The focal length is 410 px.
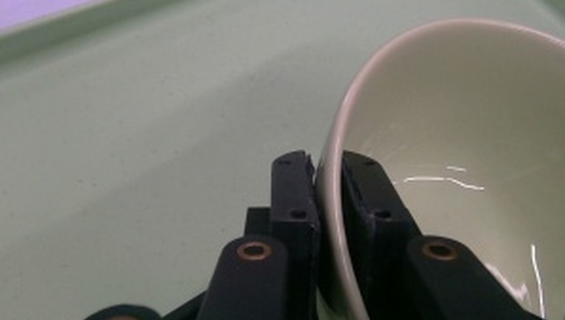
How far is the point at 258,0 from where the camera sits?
0.185 meters

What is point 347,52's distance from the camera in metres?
0.187

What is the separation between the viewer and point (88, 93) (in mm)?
140

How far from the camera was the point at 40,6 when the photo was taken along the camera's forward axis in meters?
0.154

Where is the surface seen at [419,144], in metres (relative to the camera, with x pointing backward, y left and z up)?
(-0.138, -0.046, 0.005)

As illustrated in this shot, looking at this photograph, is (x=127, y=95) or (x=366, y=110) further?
(x=127, y=95)

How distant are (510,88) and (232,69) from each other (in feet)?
0.322

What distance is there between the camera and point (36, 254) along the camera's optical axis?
0.114m

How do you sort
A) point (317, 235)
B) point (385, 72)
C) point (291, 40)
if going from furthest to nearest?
1. point (291, 40)
2. point (385, 72)
3. point (317, 235)

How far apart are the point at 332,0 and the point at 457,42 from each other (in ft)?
0.365

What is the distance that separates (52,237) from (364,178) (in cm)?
9.1

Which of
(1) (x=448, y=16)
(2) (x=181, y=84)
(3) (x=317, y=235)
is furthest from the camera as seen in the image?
(1) (x=448, y=16)

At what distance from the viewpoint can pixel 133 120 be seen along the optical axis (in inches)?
5.54

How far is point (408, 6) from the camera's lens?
0.707 feet

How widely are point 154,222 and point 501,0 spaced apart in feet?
0.775

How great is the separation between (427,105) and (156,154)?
0.288 ft

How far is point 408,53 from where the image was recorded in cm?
9.8

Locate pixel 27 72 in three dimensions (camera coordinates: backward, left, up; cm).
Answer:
(-13.7, 8.6, 2.9)

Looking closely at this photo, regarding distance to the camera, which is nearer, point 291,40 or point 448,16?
point 291,40

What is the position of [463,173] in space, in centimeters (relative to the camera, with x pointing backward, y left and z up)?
(-14.5, -6.4, -0.5)

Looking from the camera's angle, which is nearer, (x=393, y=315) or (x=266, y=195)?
(x=393, y=315)

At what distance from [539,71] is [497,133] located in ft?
0.089

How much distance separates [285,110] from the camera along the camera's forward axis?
6.35 inches
